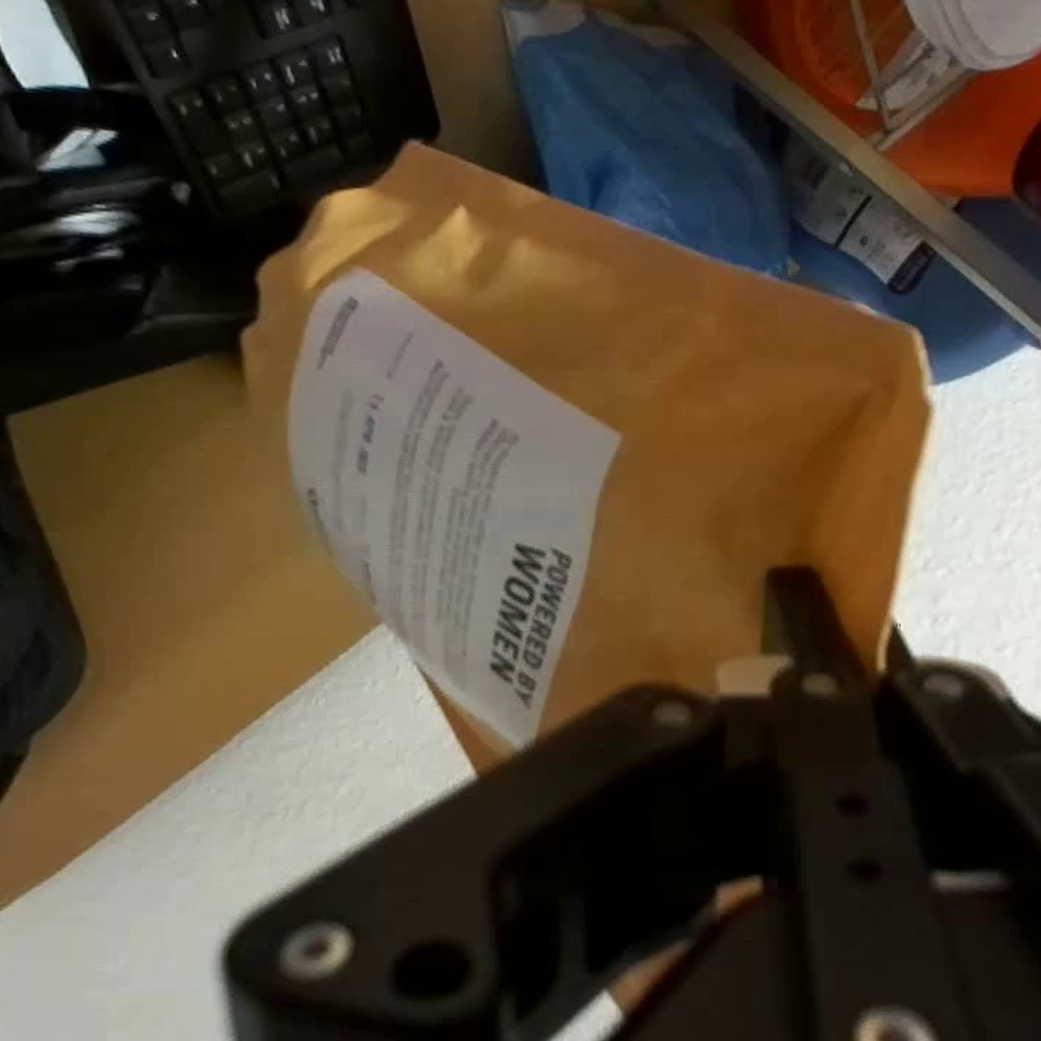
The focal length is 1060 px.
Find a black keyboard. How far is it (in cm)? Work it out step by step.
Position in the image: (285, 81)
Edges: (156, 108), (434, 108)
Size in the image = 434 - 156 = 278 px
True size: about 15.4 cm
Distance from the camera = focal length * true size / size in the image = 1060 * 15.4 / 278 = 58.7 cm
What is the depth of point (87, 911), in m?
0.90
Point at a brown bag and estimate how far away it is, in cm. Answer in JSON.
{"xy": [696, 457], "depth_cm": 16.7}
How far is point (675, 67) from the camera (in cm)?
65.4
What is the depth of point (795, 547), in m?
0.17
